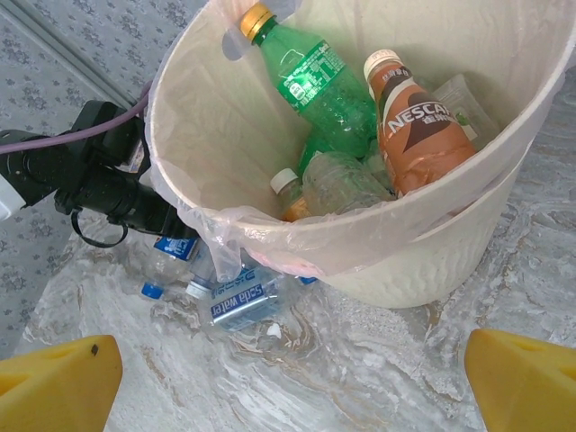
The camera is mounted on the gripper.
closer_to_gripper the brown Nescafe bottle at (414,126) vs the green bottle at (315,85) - The brown Nescafe bottle.
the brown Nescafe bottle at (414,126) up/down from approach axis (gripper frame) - Up by 2.6 cm.
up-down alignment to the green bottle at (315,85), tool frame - Up by 4.5 cm.
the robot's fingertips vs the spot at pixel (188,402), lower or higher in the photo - Higher.
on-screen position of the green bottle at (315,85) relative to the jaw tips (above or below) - Above.
